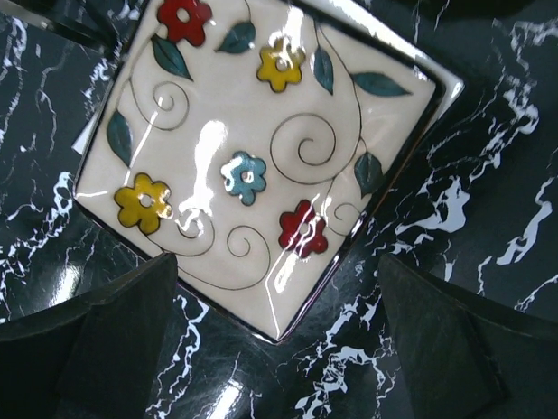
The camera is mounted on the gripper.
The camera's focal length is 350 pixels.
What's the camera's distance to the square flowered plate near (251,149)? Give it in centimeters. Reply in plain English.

From the viewpoint of this photo, the square flowered plate near (251,149) is 25.2 cm away.

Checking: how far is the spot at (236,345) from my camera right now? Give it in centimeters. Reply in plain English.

Seen from the camera, the spot at (236,345) lies at a depth of 31.8 cm.

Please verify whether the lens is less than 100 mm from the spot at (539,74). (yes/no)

no

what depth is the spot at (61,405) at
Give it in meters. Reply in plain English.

The distance between the lens and the spot at (61,405) is 0.071 m.

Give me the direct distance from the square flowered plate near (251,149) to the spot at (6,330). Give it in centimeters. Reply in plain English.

The 3D distance between the square flowered plate near (251,149) and the spot at (6,330) comes to 19.7 cm.

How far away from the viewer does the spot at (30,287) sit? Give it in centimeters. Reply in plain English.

The camera is separated from the spot at (30,287) by 37.5 cm.

